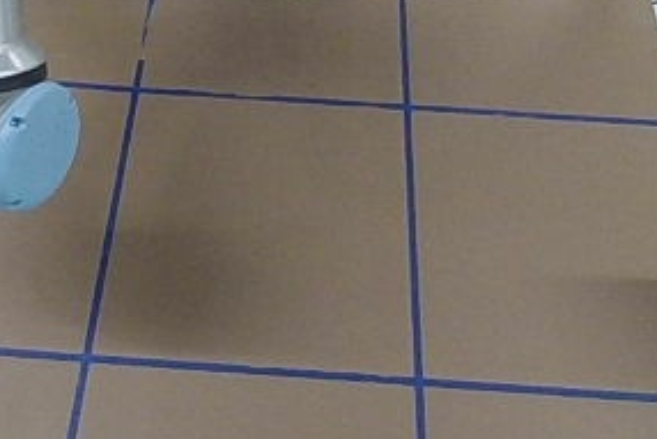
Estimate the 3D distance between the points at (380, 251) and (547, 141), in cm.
30.6
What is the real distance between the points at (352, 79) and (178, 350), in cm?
47.9
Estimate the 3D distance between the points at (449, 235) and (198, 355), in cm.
36.2
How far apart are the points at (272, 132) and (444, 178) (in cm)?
24.7
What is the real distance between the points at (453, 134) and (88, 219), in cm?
52.5
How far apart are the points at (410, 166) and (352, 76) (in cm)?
17.1
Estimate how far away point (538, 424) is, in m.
0.977
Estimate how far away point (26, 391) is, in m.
0.996
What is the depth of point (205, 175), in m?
1.162
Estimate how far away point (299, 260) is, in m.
1.093
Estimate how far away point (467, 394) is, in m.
0.997
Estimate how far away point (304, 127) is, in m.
1.215
